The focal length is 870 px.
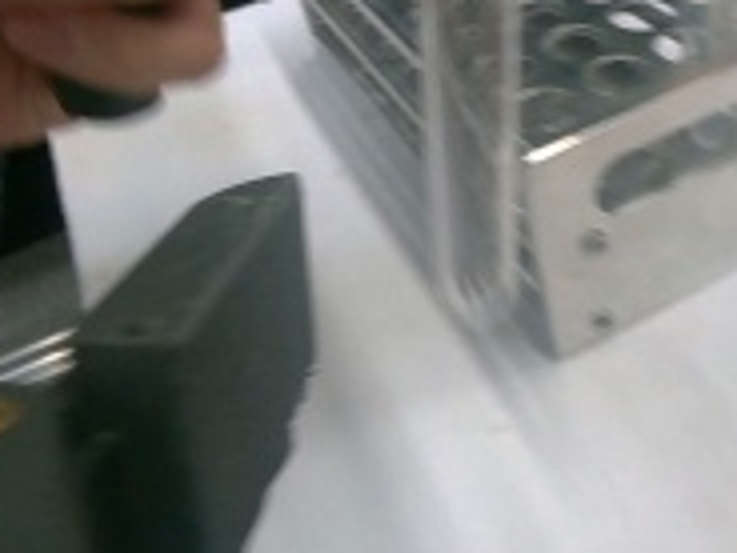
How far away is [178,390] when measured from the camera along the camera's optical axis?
7.3cm

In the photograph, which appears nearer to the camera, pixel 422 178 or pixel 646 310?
pixel 646 310

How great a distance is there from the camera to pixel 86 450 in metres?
0.07

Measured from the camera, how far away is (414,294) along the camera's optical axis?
29.5 centimetres

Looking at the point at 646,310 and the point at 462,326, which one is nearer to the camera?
the point at 646,310

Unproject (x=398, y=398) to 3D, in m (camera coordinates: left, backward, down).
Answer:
(-0.010, -0.264, 0.036)

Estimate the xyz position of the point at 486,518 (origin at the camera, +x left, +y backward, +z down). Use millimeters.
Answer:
(-31, -226, 63)

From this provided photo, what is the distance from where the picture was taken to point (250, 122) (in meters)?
0.40

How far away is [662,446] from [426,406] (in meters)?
0.07

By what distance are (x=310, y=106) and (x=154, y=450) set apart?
337 mm

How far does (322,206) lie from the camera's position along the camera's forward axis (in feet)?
1.13

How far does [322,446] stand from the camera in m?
0.26

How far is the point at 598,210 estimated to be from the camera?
226 millimetres

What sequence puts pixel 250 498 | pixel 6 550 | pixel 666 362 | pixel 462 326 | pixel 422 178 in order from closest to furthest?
1. pixel 6 550
2. pixel 250 498
3. pixel 666 362
4. pixel 462 326
5. pixel 422 178

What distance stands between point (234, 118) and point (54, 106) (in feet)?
0.60

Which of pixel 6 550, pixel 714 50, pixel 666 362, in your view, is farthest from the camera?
pixel 666 362

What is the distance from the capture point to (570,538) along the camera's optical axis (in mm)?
215

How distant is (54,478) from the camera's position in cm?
6.7

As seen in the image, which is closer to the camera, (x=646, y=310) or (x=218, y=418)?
(x=218, y=418)

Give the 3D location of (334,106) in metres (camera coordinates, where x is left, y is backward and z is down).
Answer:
(0.013, -0.394, -0.076)

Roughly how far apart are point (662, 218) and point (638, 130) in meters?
0.03

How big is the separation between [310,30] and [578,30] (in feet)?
0.76

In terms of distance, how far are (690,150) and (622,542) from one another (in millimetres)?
107
